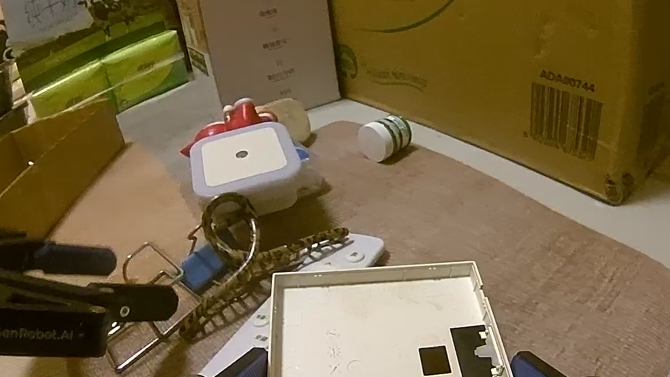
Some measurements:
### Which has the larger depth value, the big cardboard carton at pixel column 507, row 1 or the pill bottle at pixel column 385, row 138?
I think the pill bottle.

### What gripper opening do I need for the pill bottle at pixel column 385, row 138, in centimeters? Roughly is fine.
About 4 centimeters across.

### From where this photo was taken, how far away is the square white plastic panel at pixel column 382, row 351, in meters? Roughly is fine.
Around 0.14 meters.

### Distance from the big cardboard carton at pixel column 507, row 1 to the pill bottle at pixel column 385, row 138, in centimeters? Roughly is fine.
13 centimeters

